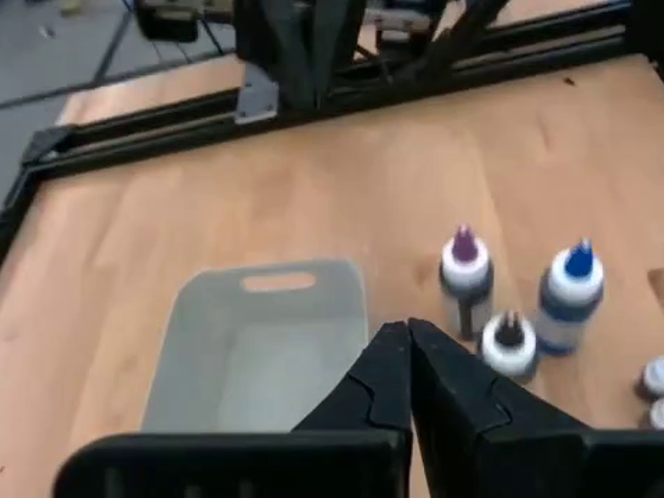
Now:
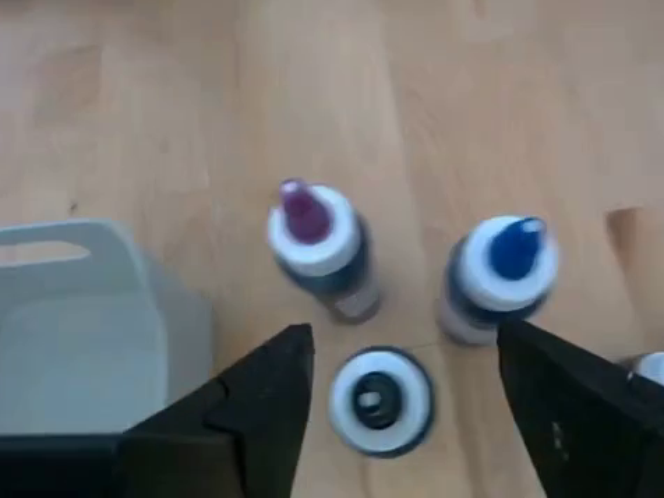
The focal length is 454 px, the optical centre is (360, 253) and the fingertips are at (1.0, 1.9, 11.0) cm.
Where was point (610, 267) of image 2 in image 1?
[652, 306]
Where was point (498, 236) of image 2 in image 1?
[570, 252]
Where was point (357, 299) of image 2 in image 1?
[483, 313]
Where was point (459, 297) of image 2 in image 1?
[550, 300]
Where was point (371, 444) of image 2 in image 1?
[504, 357]
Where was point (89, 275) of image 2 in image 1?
[313, 301]
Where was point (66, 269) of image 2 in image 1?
[299, 295]
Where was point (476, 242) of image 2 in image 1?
[558, 259]
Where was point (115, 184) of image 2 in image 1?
[308, 251]
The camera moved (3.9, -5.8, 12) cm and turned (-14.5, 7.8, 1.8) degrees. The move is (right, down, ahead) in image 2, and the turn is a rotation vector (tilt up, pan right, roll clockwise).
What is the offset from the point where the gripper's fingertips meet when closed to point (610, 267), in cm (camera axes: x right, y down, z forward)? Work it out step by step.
Same point in image 1: (652, 306)
Lens distortion: small
Corrected for the turn = (652, 306) rotated by (14.5, -7.8, -1.8) degrees = (572, 183)
Shift in y = 183 - 267 = -84 px
Pixels from centre = 183 - 253 = -70 px
Depth = (focal length · move down - pixels from centre · move ahead) / shift = (454 · (-5.8) - (-70) · 12) / (-84) = (-2633.2 - (-840)) / (-84) = -1793.2 / (-84) = 21.3 cm
Right of the camera = (x - centre x) · depth / focal length = (610 - 360) · 21.3 / 454 = 11.7 cm
Down from the camera = (y - centre y) · depth / focal length = (267 - 253) · 21.3 / 454 = 0.7 cm
Offset = (right, down, depth) - fingertips = (11.7, 0.7, 21.3) - (1.0, 1.9, 11.0) = (10.7, -1.2, 10.3) cm
Between the fingers? no
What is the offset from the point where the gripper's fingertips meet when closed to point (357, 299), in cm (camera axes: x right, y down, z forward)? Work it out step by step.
Same point in image 1: (483, 313)
Lens distortion: small
Corrected for the turn = (483, 313) rotated by (14.5, -7.8, -1.8) degrees = (418, 194)
Shift in y = 194 - 299 = -105 px
Pixels from centre = 194 - 253 = -59 px
Depth = (focal length · move down - pixels from centre · move ahead) / shift = (454 · (-5.8) - (-59) · 12) / (-105) = (-2633.2 - (-708)) / (-105) = -1925.2 / (-105) = 18.3 cm
Right of the camera = (x - centre x) · depth / focal length = (357 - 360) · 18.3 / 454 = -0.1 cm
Down from the camera = (y - centre y) · depth / focal length = (299 - 253) · 18.3 / 454 = 1.9 cm
Offset = (right, down, depth) - fingertips = (-0.1, 1.9, 18.3) - (1.0, 1.9, 11.0) = (-1.1, 0.0, 7.3) cm
Between the fingers? no
